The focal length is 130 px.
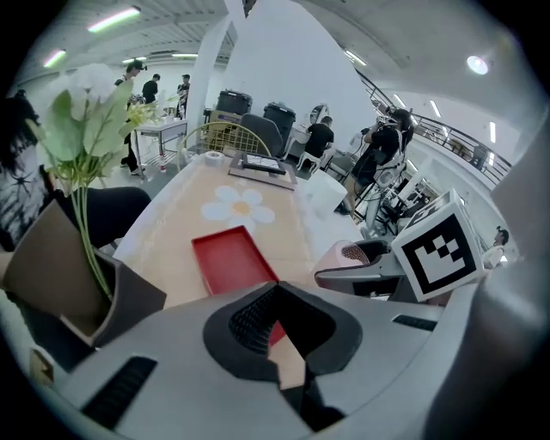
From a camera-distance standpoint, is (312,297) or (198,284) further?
(198,284)

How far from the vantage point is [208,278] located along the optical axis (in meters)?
0.176

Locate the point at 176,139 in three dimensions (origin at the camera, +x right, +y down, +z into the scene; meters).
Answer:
(-1.595, -1.276, 1.594)

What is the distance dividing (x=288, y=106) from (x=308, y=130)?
0.659 metres

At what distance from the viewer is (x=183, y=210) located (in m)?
0.247

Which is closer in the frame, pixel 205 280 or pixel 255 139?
pixel 205 280

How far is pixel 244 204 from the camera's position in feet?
1.070

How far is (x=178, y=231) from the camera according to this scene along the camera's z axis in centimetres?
21.1

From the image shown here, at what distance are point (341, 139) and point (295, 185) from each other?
11.050 ft

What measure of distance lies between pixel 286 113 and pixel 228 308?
2.674 meters

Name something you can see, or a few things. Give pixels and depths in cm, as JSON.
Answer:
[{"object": "cup", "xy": [354, 254], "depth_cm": 18.7}]

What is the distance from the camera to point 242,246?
236 millimetres

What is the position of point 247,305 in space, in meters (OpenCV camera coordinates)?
(-0.017, 0.052, 0.068)

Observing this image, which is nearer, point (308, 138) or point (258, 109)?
point (258, 109)

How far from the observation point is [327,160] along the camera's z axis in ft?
8.668

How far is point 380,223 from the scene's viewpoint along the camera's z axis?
2.415 m

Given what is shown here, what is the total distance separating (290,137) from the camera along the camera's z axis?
2.611 m

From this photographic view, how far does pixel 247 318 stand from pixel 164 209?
287 millimetres
